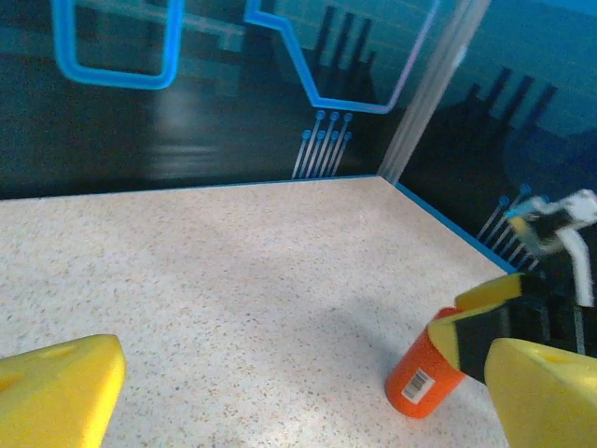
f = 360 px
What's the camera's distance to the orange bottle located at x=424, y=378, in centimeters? I'd say 32.6 cm.
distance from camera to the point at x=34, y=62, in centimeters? It's about 38.5 cm away.
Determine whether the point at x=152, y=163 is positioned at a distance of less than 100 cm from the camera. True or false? True
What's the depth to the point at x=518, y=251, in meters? 0.693 m.
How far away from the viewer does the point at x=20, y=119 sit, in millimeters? It's roughly 408 mm from the lens.
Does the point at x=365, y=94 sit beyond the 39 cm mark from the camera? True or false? True
